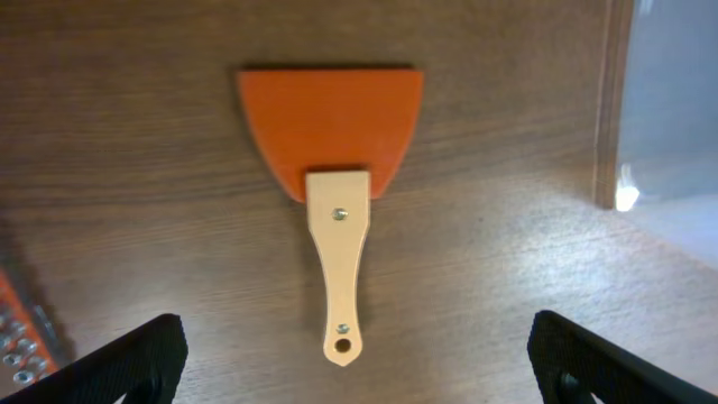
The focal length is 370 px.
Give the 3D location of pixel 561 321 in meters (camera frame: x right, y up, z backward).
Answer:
(0.047, -0.027, -0.084)

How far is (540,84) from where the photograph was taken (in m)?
0.21

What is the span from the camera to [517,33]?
0.666 feet

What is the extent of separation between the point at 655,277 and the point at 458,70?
221 millimetres

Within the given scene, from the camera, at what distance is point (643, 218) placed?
25.1cm

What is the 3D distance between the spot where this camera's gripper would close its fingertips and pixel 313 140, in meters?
0.12

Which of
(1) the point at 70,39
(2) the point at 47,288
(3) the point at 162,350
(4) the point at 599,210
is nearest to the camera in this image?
(3) the point at 162,350

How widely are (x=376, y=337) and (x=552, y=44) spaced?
21.3cm

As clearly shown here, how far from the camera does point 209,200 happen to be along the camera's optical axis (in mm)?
207

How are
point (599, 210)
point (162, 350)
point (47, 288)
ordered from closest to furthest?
point (162, 350)
point (47, 288)
point (599, 210)

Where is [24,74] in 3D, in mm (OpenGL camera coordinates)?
(-164, 63, -177)

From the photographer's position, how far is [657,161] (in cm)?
23.9

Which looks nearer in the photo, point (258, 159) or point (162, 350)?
point (162, 350)

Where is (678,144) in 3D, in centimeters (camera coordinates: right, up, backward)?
(20.9, 3.9, -23.7)

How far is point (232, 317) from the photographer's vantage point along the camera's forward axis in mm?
231

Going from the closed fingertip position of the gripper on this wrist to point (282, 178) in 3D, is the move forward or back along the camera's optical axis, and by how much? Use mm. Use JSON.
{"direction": "forward", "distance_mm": 101}

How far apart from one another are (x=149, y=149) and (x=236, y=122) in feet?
0.16

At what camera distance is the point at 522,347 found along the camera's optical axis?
0.27 metres

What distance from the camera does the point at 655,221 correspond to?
25.4 cm

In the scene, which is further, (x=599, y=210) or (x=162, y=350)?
(x=599, y=210)

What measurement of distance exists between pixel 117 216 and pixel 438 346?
0.22 m

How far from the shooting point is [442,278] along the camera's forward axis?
0.24 m

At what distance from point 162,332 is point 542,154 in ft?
0.73

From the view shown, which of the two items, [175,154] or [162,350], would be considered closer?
[162,350]

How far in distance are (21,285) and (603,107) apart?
0.36 m

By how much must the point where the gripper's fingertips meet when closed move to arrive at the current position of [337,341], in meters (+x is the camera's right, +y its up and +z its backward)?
(-0.014, -0.054, -0.136)

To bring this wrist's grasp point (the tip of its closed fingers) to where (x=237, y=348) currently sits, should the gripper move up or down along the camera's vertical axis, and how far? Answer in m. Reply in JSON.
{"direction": "down", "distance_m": 0.062}
